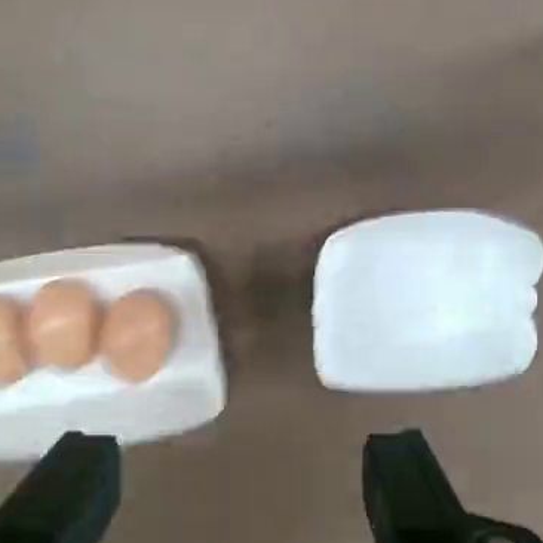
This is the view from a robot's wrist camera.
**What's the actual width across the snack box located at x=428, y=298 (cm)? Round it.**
I'd say 15 centimetres.

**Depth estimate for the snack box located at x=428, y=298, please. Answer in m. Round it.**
0.37 metres or so.

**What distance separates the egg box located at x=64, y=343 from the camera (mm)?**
338 millimetres, roughly.

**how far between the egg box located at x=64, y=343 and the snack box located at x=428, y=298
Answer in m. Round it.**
Somewhere around 0.22 metres.

